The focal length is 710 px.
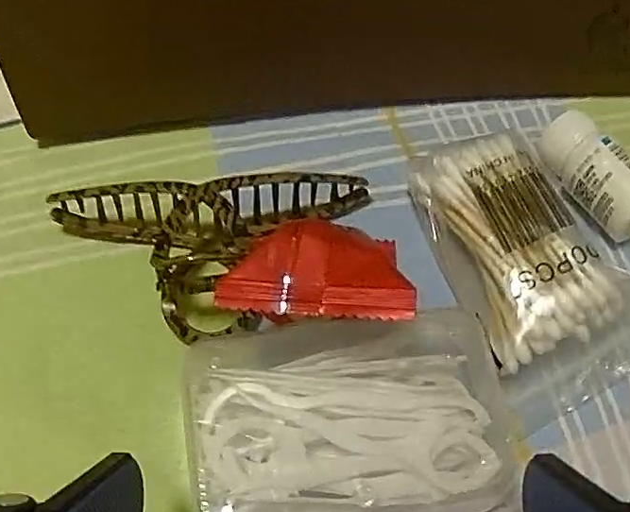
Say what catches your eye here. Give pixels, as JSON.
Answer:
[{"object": "clear floss-pick case", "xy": [348, 437]}]

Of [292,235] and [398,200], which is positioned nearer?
[292,235]

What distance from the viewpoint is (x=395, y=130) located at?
0.871ft

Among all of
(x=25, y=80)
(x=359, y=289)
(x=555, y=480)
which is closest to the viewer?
(x=555, y=480)

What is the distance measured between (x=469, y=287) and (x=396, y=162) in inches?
2.40

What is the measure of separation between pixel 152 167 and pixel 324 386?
0.370 feet

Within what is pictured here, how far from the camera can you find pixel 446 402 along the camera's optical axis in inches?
7.39

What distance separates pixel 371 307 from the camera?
17.8 cm

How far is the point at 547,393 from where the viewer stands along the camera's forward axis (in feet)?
0.685

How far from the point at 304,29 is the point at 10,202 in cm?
12.2

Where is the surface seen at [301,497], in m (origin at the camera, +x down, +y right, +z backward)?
(0.060, -0.004, -0.170)

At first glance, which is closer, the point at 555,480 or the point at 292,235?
the point at 555,480

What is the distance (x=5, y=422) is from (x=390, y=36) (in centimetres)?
18.1

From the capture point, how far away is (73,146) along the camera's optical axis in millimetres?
258

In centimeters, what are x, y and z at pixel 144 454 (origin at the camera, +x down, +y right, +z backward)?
(5.7, -5.0, -19.7)

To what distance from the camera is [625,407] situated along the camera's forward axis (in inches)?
8.15

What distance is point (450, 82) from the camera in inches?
10.39

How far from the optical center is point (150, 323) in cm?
22.0
